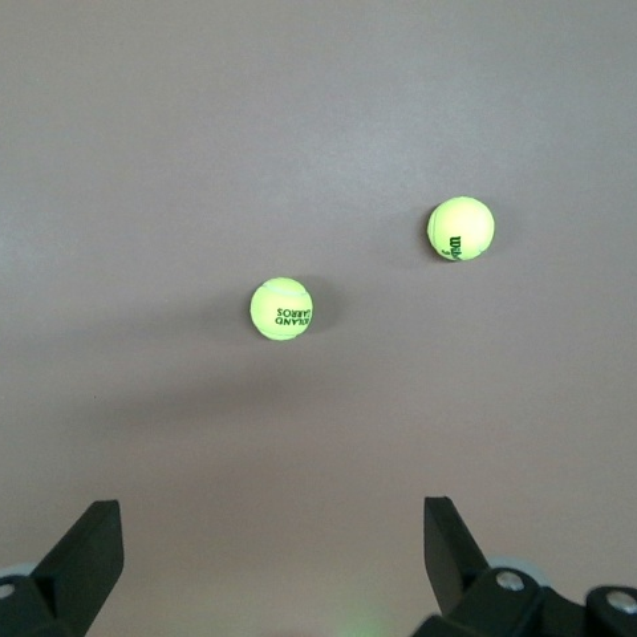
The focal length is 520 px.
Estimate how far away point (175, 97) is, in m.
0.559
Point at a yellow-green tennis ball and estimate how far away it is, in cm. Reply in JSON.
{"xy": [461, 226], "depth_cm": 52.3}
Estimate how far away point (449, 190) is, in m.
0.575
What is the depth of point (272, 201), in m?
0.579
